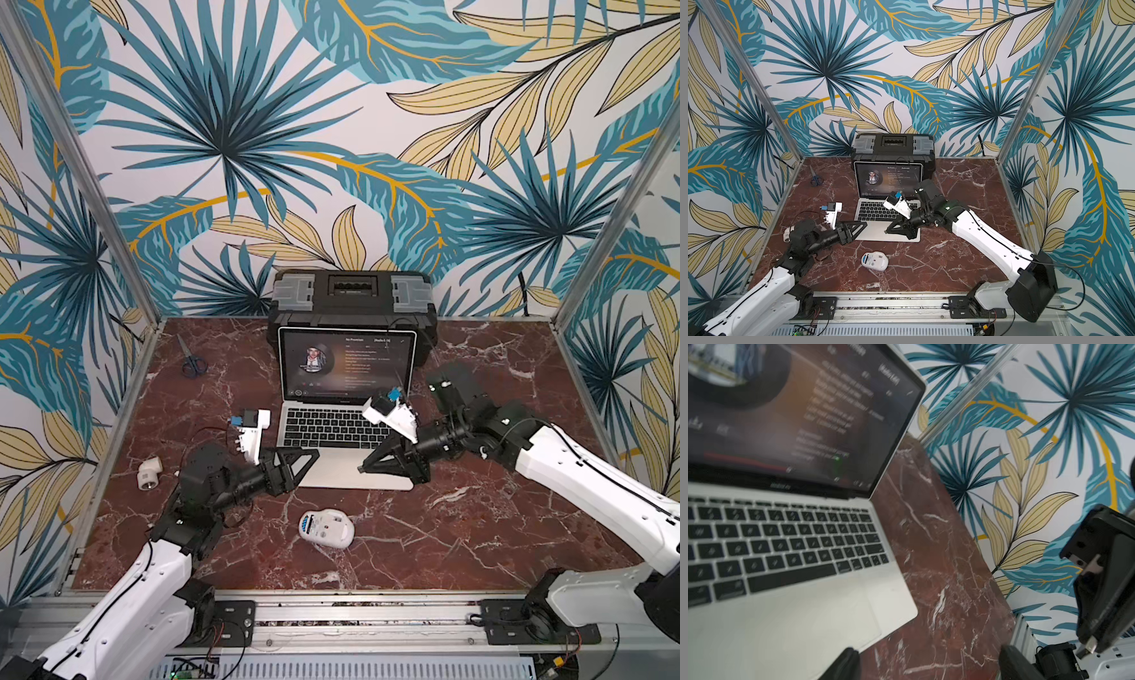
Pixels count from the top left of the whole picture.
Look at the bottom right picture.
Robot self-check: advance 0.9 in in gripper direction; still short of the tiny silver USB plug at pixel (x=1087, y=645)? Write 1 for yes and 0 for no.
1

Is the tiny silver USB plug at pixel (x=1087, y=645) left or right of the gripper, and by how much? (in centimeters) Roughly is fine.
right by 10 cm

